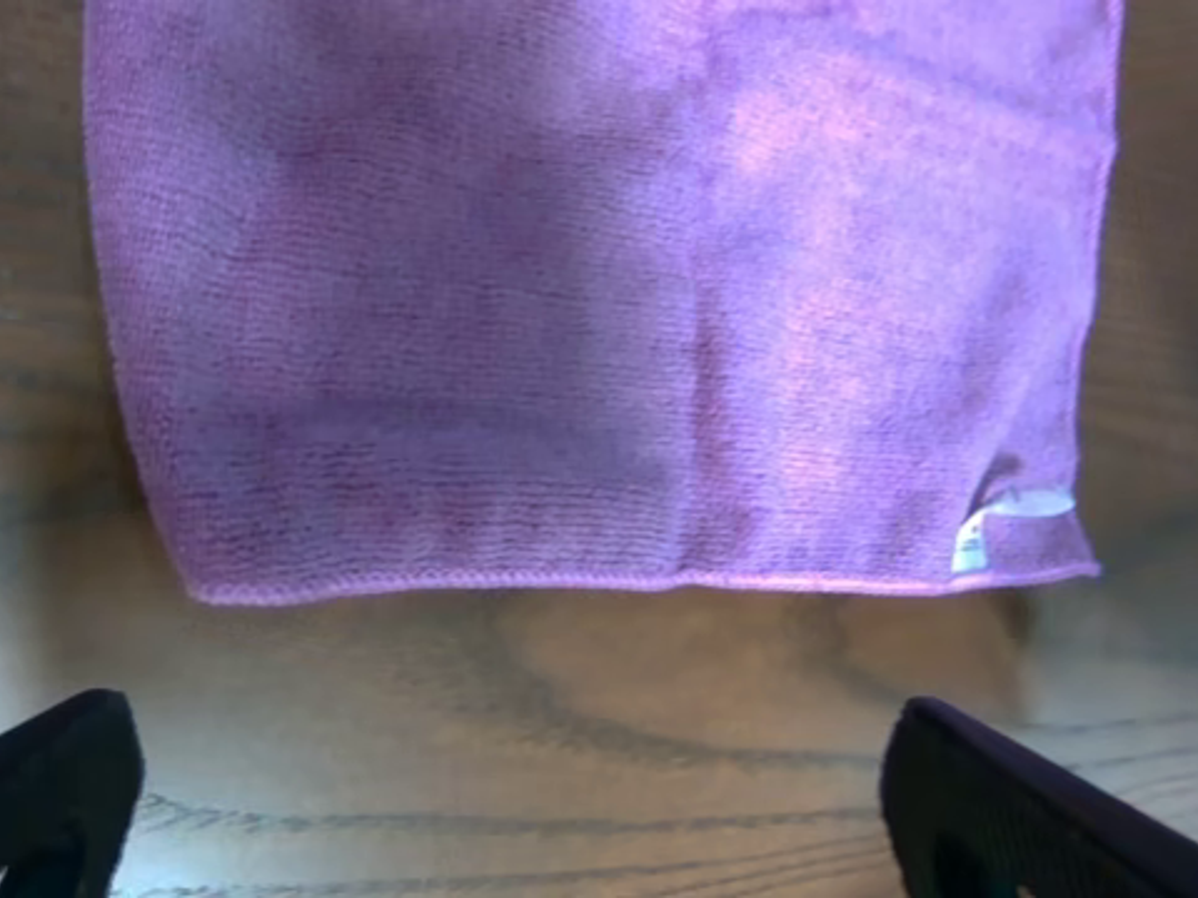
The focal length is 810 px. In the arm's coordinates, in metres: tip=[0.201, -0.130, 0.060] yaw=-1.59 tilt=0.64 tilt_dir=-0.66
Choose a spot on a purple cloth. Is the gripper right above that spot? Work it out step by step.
Purple cloth: at (600, 278)
Spot straight below the gripper: (349, 634)
Error right in the picture ≈ 0.052 m
Error up in the picture ≈ 0.076 m
Picture right, in the arm's axes = (cos(yaw), sin(yaw)) = (cos(-1.59), sin(-1.59)) = (-0.019, -1.000)
Picture up, in the arm's axes = (-sin(yaw), cos(yaw)) = (1.000, -0.019)
Move = error right × picture right + error up × picture up = 0.052 × (-0.019, -1.000) + 0.076 × (1.000, -0.019) = (0.075, -0.053) m
Target = tip + move = (0.201, -0.130) + (0.075, -0.053) = (0.276, -0.183) m
Distance to move = √(0.075² + (-0.053)²) = 0.092 m
Lined up (within 0.02 m)? 0.092 ≥ 0.02, so no
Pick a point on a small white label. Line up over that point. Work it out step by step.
Small white label: at (1027, 502)
Spot straight below the gripper: (349, 634)
Error right in the picture ≈ 0.186 m
Error up in the picture ≈ 0.027 m
Picture right, in the arm's axes = (cos(yaw), sin(yaw)) = (cos(-1.59), sin(-1.59)) = (-0.019, -1.000)
Picture up, in the arm's axes = (-sin(yaw), cos(yaw)) = (1.000, -0.019)
Move = error right × picture right + error up × picture up = 0.186 × (-0.019, -1.000) + 0.027 × (1.000, -0.019) = (0.023, -0.187) m
Target = tip + move = (0.201, -0.130) + (0.023, -0.187) = (0.224, -0.317) m
Distance to move = √(0.023² + (-0.187)²) = 0.188 m
Lined up already (within 0.02 m)? 0.188 ≥ 0.02, so no
